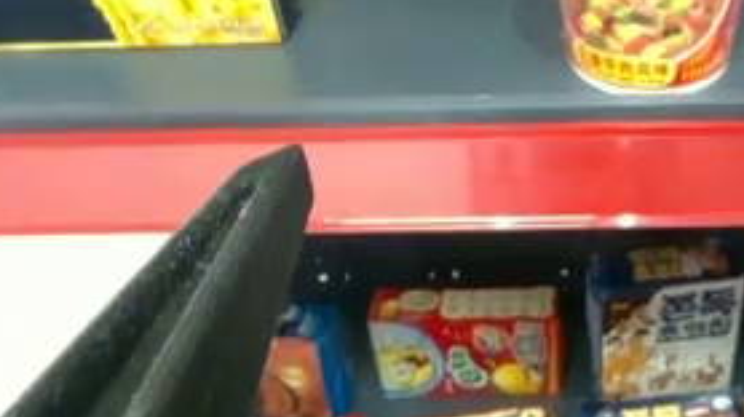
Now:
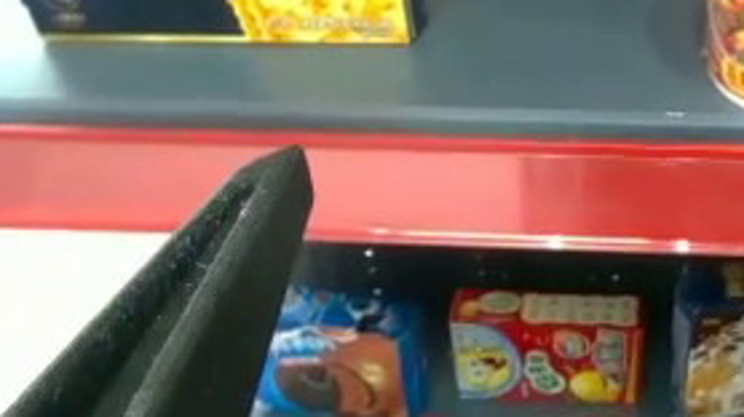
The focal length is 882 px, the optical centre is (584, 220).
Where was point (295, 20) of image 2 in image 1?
[166, 23]
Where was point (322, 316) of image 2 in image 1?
hidden
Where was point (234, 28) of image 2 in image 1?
[106, 33]
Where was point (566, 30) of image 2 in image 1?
[434, 23]
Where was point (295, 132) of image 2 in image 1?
[164, 130]
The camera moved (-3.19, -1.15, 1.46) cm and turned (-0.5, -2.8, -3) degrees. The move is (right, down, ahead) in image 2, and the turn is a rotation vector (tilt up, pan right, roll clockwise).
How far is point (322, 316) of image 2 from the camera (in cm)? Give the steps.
Match in image 1: hidden, so can't triangulate
Depth: about 62.3 cm
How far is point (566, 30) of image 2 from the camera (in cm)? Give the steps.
Match in image 1: (434, 23)
Lens distortion: small
Corrected for the turn = (434, 23) rotated by (0.5, 2.8, 3) degrees = (488, 10)
Disparity in x = 488 - 566 = -78 px
Pixels from centre = 488 - 584 = -96 px
Depth = (focal length * move right - pixels from centre * move ahead) / disparity = (882 * (-3.19) - (-96) * 1.46) / (-78) = (-2813.58 - (-140.16)) / (-78) = -2673.42 / (-78) = 34.3 cm
